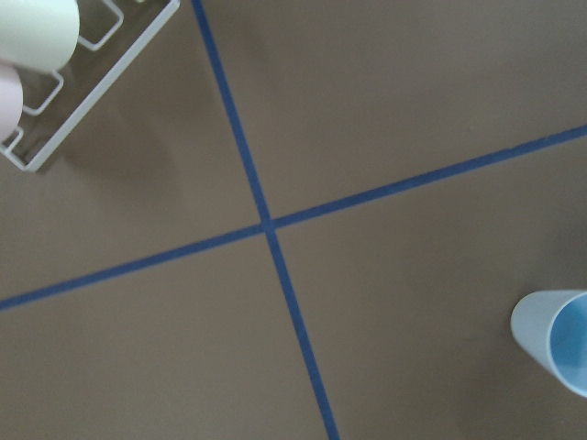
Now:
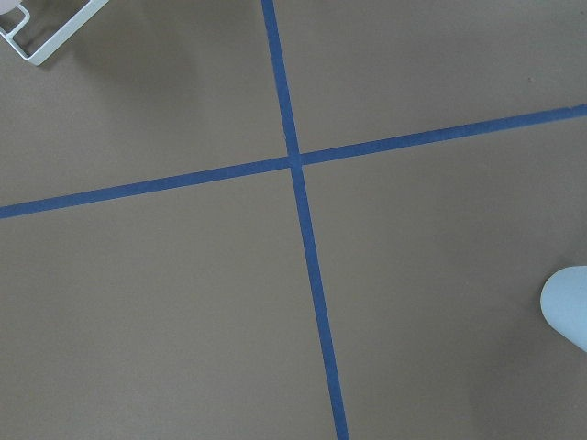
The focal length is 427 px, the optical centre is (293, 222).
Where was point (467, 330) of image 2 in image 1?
[446, 363]
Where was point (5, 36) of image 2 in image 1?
[5, 151]
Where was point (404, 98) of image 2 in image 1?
[358, 158]
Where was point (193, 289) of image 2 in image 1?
[190, 353]
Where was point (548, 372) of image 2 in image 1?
[529, 394]
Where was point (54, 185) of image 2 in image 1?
[59, 274]
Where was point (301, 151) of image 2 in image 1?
[272, 217]
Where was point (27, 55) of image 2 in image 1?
[25, 163]
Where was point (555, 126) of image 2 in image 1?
[499, 165]
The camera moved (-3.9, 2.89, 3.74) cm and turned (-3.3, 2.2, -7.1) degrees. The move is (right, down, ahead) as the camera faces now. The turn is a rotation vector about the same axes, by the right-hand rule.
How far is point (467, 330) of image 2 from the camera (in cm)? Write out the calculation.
In image 1: (446, 363)
Lens distortion: small
Without the rotation = (446, 363) rotated by (3.3, -2.2, 7.1) degrees = (409, 351)
Disparity in x = 409 - 467 = -58 px
Pixels from centre = 409 - 293 = 116 px
Depth = (focal length × move right - pixels from centre × move ahead) / disparity = (427 × (-3.9) - 116 × 3.74) / (-58) = (-1665.3 - 433.84) / (-58) = -2099.14 / (-58) = 36.2 cm
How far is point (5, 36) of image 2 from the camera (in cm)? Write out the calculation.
In image 1: (5, 151)
Lens distortion: small
Without the rotation = (5, 151) rotated by (3.3, -2.2, 7.1) degrees = (-11, 85)
Disparity in y = 85 - 36 = 49 px
Pixels from centre = 85 - 222 = -137 px
Depth = (focal length × move down - pixels from centre × move ahead) / disparity = (427 × 2.89 - (-137) × 3.74) / 49 = (1234.03 - (-512.38)) / 49 = 1746.41 / 49 = 35.6 cm
